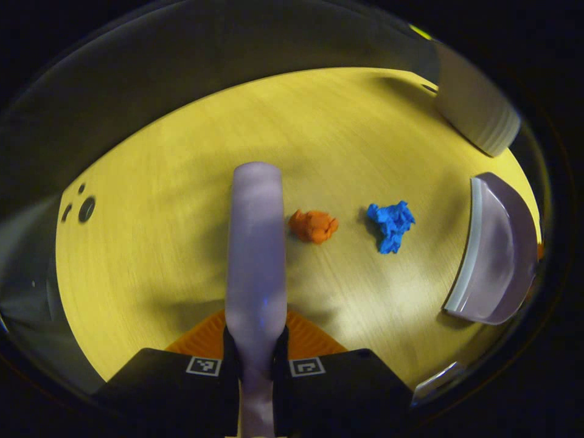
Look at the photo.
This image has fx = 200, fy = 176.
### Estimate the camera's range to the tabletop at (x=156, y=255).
Around 15.8 centimeters.

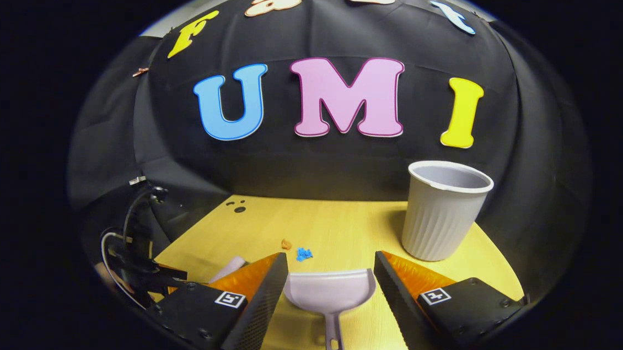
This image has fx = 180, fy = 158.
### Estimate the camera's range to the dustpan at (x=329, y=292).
Around 29.8 centimeters.

